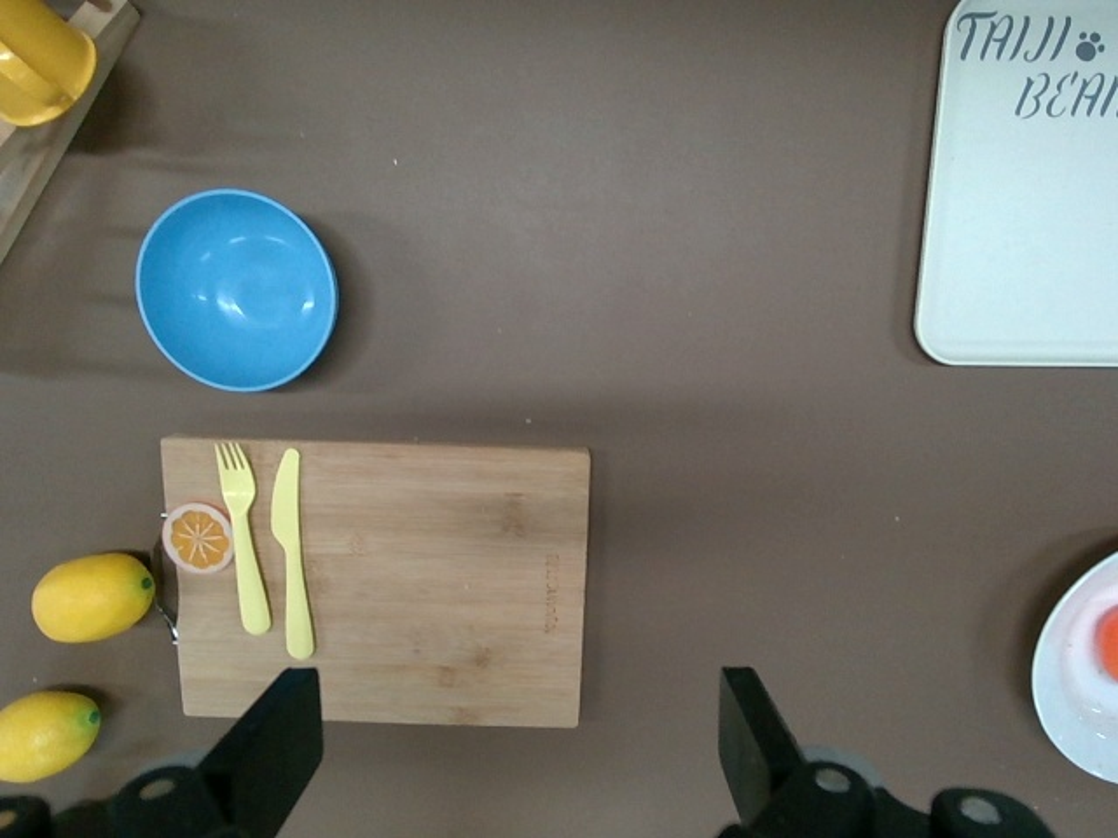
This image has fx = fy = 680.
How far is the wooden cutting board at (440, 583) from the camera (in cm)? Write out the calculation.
True size ≈ 32.3 cm
Opposite edges: (179, 576), (584, 588)
Apparent size = √((584 - 179)² + (588 - 576)²) = 405 px
Depth = focal length × true size / apparent size = 680 × 32.3 / 405 = 54.2 cm
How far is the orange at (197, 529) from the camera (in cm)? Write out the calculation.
True size ≈ 5.5 cm
Opposite edges: (197, 503), (197, 571)
Apparent size = 571 - 503 = 68 px
Depth = focal length × true size / apparent size = 680 × 5.5 / 68 = 55.0 cm
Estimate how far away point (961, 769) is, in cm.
59.3
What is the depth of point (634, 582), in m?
0.555
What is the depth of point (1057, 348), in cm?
52.2
